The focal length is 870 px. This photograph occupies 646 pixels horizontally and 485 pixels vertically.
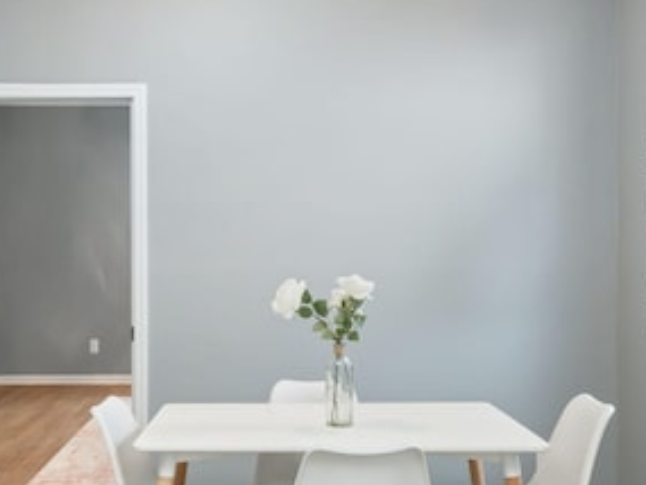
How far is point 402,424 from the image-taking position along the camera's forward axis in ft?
8.86

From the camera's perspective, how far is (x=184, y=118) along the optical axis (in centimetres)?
384

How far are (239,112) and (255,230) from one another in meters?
0.53

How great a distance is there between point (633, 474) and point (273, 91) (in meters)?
2.26

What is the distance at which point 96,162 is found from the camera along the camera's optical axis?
313 inches

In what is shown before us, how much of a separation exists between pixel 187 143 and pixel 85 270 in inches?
175

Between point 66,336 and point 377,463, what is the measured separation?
637 cm

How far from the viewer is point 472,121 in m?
3.92

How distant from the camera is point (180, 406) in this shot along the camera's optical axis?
2.94 m

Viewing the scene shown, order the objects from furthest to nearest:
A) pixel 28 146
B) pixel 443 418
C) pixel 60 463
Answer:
pixel 28 146, pixel 60 463, pixel 443 418

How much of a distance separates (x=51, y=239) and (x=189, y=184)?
4.55 metres

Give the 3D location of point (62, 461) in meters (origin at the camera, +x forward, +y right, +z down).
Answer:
(5.09, -1.57, 1.31)

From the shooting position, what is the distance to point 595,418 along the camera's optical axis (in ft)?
8.78

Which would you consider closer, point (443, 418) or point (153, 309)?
point (443, 418)

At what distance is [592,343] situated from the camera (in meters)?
3.94

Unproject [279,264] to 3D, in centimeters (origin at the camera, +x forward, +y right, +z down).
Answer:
(386, -20, 10)

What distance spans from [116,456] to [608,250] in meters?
2.44

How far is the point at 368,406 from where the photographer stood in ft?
9.90

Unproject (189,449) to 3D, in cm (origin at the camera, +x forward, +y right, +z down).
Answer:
(234, -37, 57)

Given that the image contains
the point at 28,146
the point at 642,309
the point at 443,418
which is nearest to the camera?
the point at 443,418

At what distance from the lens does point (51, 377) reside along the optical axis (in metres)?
7.92

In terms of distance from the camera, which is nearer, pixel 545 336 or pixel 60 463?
pixel 545 336

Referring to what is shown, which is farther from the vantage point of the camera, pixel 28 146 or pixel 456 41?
pixel 28 146
